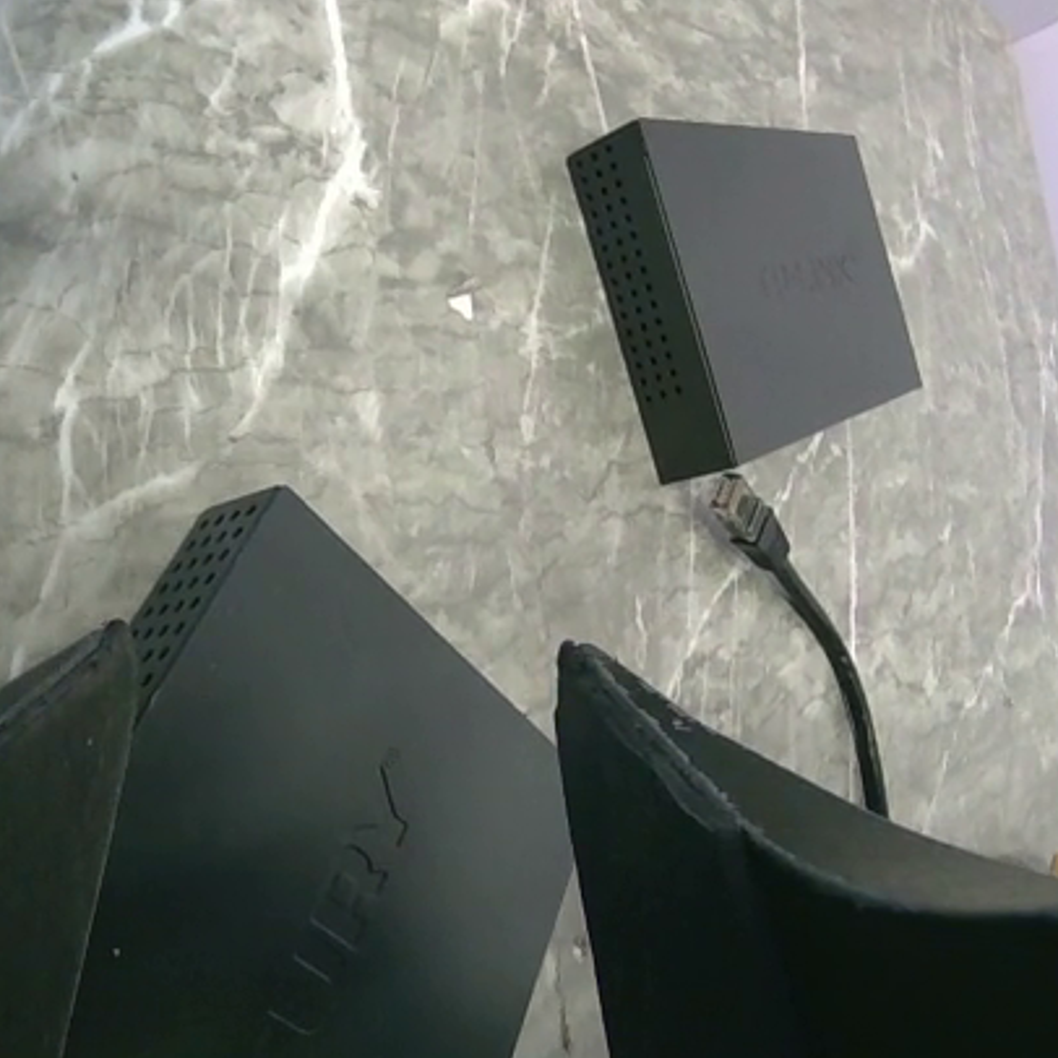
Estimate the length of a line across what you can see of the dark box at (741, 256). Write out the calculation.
Physical size ≈ 9.7 cm
Opposite edges: (703, 126), (796, 441)
Size in the image = √((796 - 703)² + (441 - 126)²) = 328 px
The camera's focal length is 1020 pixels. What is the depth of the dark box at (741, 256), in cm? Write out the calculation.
Distance = focal length × physical size / size in the image = 1020 × 9.7 / 328 = 30.2 cm
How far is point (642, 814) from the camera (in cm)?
9.9
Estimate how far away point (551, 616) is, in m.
0.255
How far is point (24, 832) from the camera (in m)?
0.104
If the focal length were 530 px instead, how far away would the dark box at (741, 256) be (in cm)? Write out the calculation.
Distance = focal length × physical size / size in the image = 530 × 9.7 / 328 = 15.7 cm
